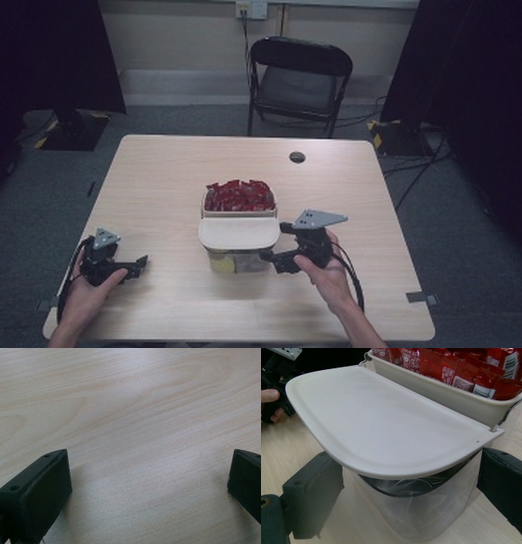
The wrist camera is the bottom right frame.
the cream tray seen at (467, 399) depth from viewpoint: 11.4cm
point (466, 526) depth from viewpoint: 18.6cm
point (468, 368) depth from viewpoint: 10.8cm
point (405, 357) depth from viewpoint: 15.1cm
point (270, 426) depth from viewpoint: 37.7cm
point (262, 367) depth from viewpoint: 30.8cm
